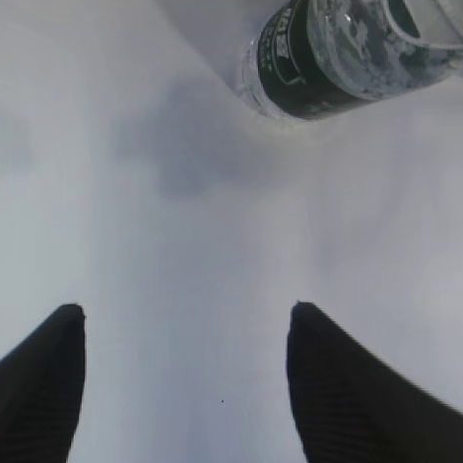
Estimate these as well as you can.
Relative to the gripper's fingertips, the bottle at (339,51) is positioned 57 millimeters right, 63 millimeters up and 89 millimeters forward.
